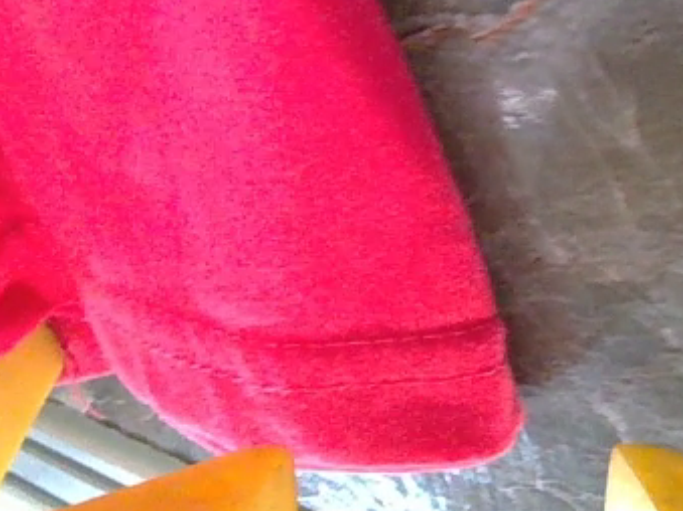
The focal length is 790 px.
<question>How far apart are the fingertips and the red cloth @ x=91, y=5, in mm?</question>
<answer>80mm</answer>
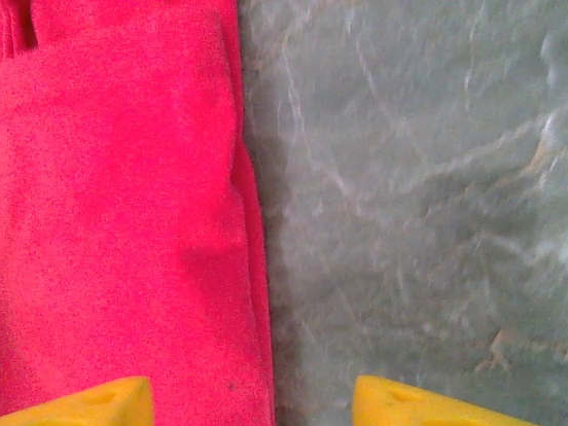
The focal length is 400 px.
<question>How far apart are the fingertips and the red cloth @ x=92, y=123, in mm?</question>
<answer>109mm</answer>
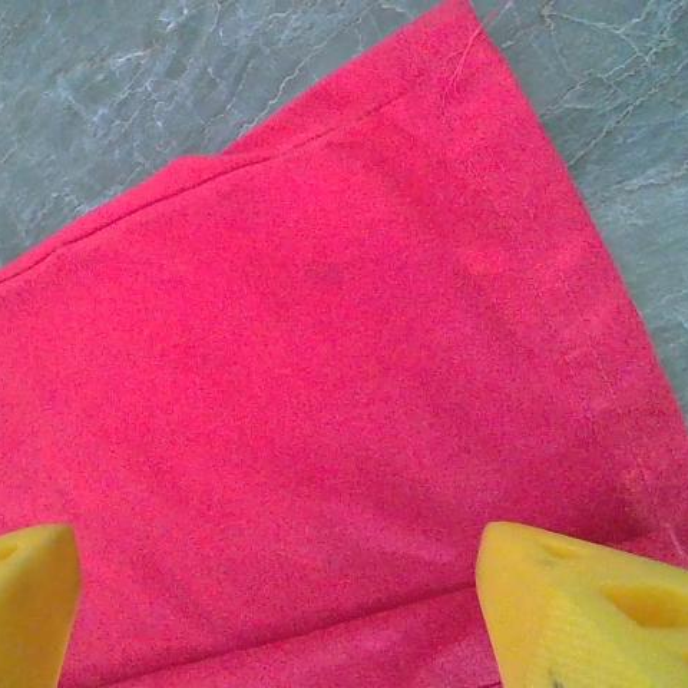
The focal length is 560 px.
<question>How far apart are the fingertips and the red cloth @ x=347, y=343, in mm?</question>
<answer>92mm</answer>
